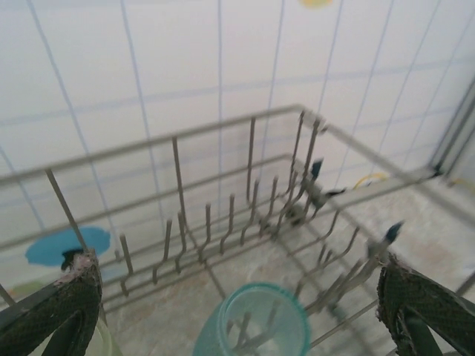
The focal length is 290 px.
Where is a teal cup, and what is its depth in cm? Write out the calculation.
Location: (256, 319)
Endpoints: (208, 318), (307, 318)
Size in the image = 307 - 208 = 99 px
Physical size: about 5.9 cm
Depth = focal length * physical size / size in the image = 290 * 5.9 / 99 = 17.3 cm
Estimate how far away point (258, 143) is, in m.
0.363
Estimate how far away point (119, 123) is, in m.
0.279
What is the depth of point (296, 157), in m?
0.405
